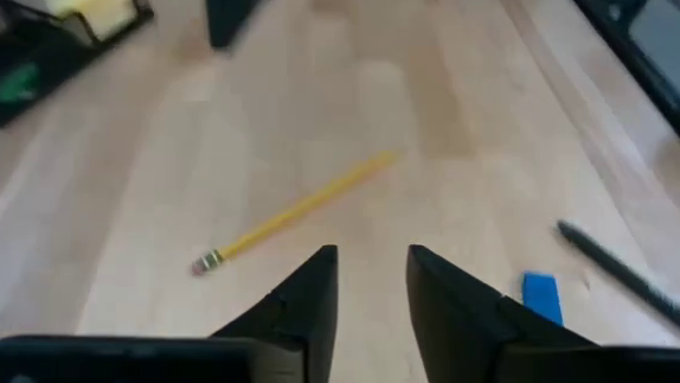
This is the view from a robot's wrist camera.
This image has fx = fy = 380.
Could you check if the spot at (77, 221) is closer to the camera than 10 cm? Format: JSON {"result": false}
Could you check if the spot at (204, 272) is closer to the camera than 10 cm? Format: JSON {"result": false}
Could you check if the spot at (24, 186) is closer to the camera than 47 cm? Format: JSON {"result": true}
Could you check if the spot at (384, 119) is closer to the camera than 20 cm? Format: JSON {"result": false}
